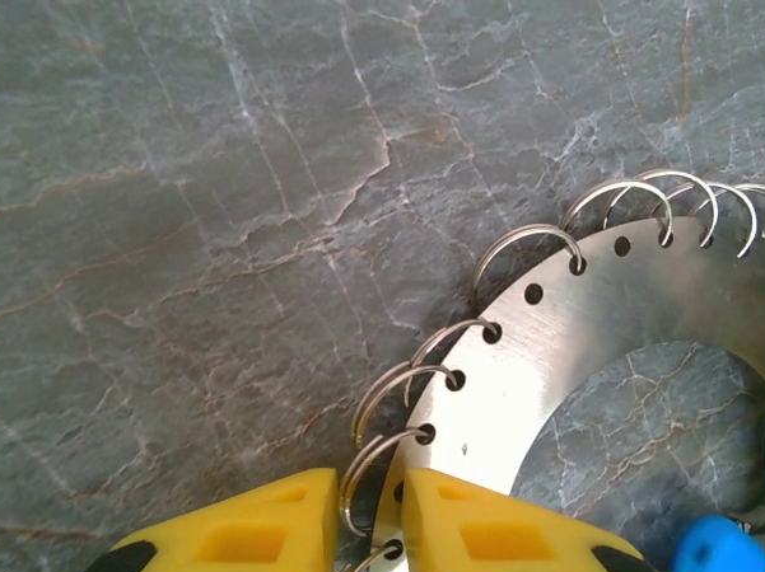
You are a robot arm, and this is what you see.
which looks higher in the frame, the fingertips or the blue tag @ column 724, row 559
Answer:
the fingertips
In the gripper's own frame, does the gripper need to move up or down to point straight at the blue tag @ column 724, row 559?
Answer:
down
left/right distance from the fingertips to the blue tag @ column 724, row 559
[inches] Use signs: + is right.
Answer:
3.3
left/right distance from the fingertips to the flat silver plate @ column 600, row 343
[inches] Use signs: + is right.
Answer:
2.0
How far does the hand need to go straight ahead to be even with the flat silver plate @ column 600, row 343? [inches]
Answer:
1.1
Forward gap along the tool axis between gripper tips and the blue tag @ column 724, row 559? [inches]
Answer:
0.5
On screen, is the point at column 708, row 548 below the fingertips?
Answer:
yes
